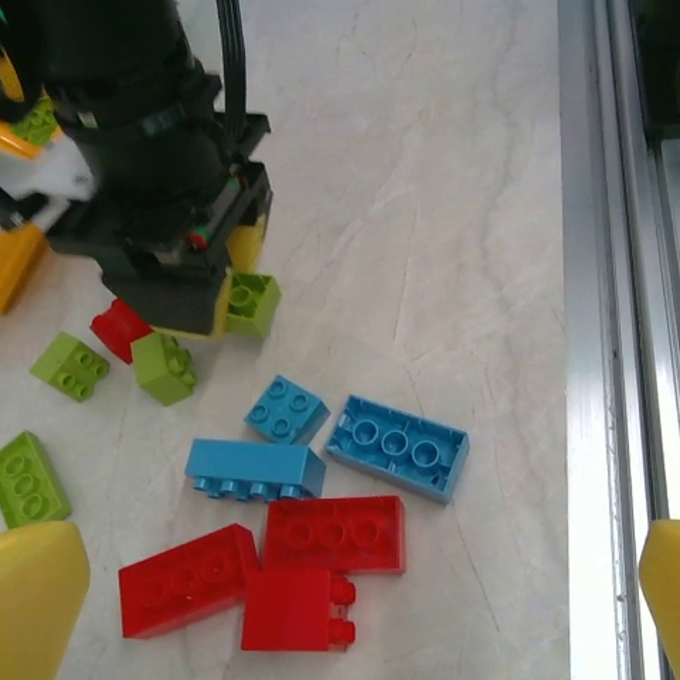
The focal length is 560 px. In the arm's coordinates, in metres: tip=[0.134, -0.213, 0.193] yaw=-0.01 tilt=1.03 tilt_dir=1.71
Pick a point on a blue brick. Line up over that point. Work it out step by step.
Blue brick: at (412, 452)
Going straight down, the gripper lands at: (462, 633)
Offset right in the image: about -0.014 m
Offset up in the image: about 0.076 m
Image right, in the arm's axes = (cos(yaw), sin(yaw)) = (cos(-0.01), sin(-0.01)) = (1.000, -0.010)
Image up, in the arm's axes = (-sin(yaw), cos(yaw)) = (0.010, 1.000)
Move = offset right * image right + offset up * image up = -0.014 * (1.000, -0.010) + 0.076 * (0.010, 1.000) = (-0.013, 0.076) m
Goal = tip + move = (0.134, -0.213) + (-0.013, 0.076) = (0.121, -0.137) m
Length of the move = sqrt((-0.013)^2 + 0.076^2) = 0.077 m
Lined up before moving (within 0.02 m)? 0.077 >= 0.02, so no
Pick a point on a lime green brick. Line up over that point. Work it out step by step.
Lime green brick: at (21, 475)
Going straight down, the gripper lands at: (462, 633)
Offset right in the image: about -0.247 m
Offset up in the image: about 0.088 m
Image right, in the arm's axes = (cos(yaw), sin(yaw)) = (cos(-0.01), sin(-0.01)) = (1.000, -0.010)
Image up, in the arm's axes = (-sin(yaw), cos(yaw)) = (0.010, 1.000)
Move = offset right * image right + offset up * image up = -0.247 * (1.000, -0.010) + 0.088 * (0.010, 1.000) = (-0.246, 0.090) m
Goal = tip + move = (0.134, -0.213) + (-0.246, 0.090) = (-0.112, -0.123) m
Length of the move = sqrt((-0.246)^2 + 0.090^2) = 0.262 m
Lined up before moving (within 0.02 m)? 0.262 >= 0.02, so no
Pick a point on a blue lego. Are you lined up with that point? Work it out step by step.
Blue lego: at (289, 414)
Going straight down, the gripper lands at: (462, 633)
Offset right in the image: about -0.078 m
Offset up in the image: about 0.104 m
Image right, in the arm's axes = (cos(yaw), sin(yaw)) = (cos(-0.01), sin(-0.01)) = (1.000, -0.010)
Image up, in the arm's axes = (-sin(yaw), cos(yaw)) = (0.010, 1.000)
Move = offset right * image right + offset up * image up = -0.078 * (1.000, -0.010) + 0.104 * (0.010, 1.000) = (-0.077, 0.105) m
Goal = tip + move = (0.134, -0.213) + (-0.077, 0.105) = (0.057, -0.108) m
Length of the move = sqrt((-0.077)^2 + 0.105^2) = 0.130 m
Lined up (within 0.02 m)? 0.130 >= 0.02, so no
